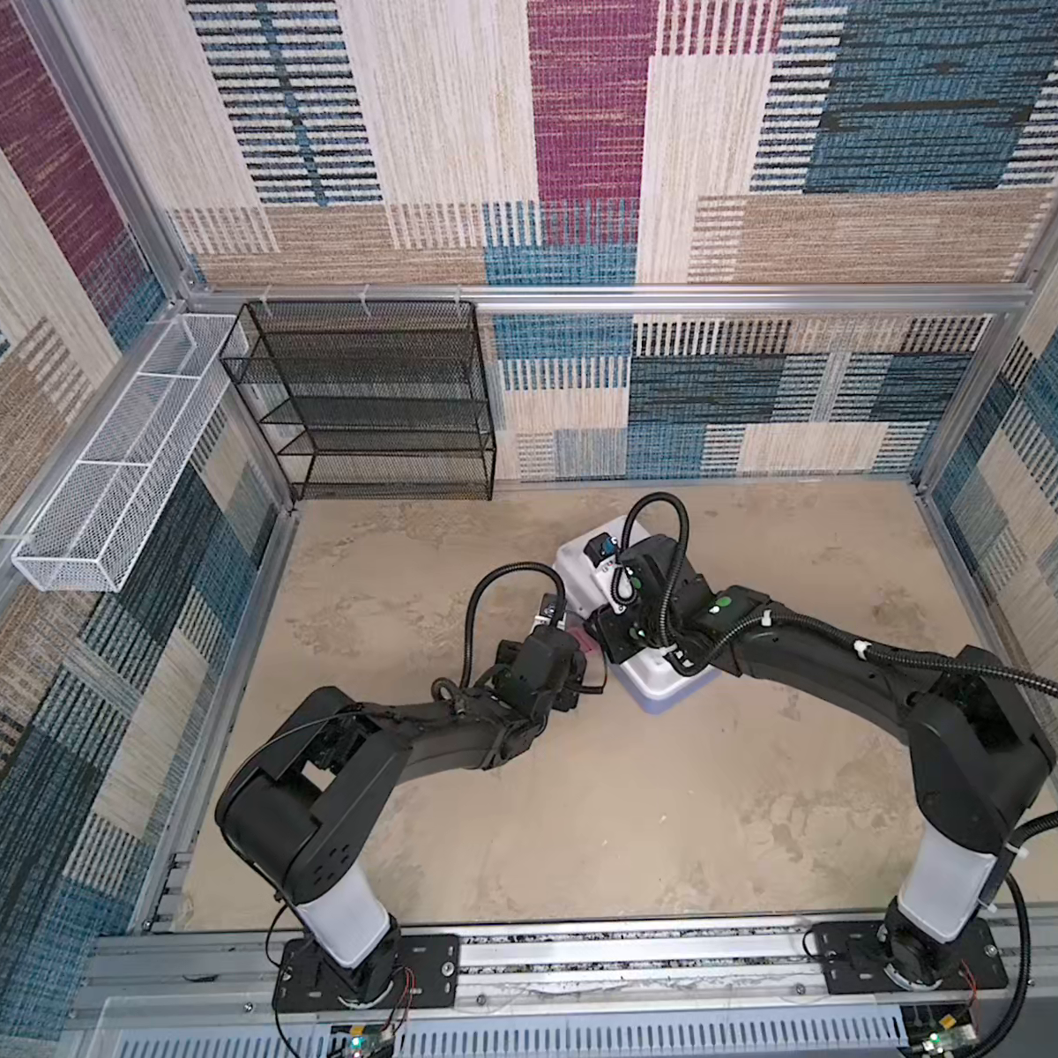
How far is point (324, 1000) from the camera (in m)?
0.729
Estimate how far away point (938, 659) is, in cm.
51.8
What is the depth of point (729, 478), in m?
1.279
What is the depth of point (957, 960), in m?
0.698
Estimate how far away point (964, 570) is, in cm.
115.9
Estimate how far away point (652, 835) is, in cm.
85.1
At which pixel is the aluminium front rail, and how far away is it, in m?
(641, 972), 0.764 m
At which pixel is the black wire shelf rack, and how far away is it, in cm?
(359, 399), 112.6 cm
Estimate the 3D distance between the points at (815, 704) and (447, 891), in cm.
55.6
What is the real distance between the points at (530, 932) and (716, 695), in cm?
38.6
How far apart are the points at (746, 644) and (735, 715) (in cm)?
37.2
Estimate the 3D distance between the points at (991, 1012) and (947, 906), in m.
0.240
